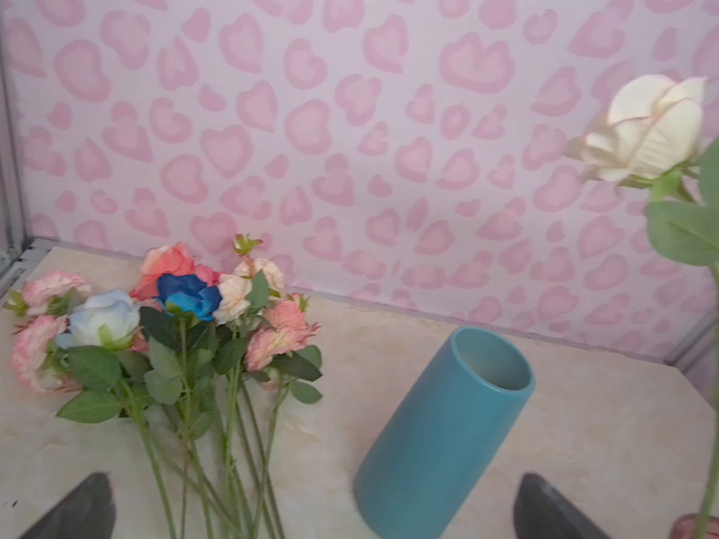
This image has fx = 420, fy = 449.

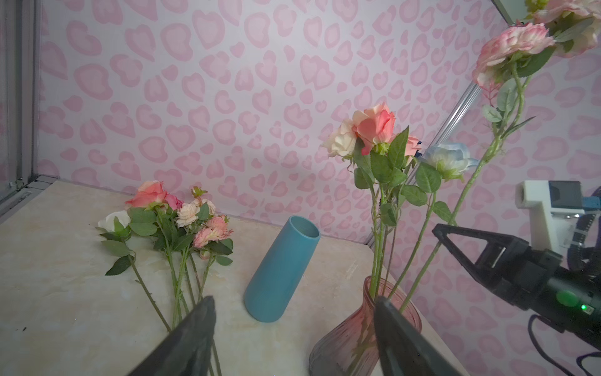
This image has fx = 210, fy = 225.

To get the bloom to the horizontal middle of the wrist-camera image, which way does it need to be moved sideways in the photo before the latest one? left
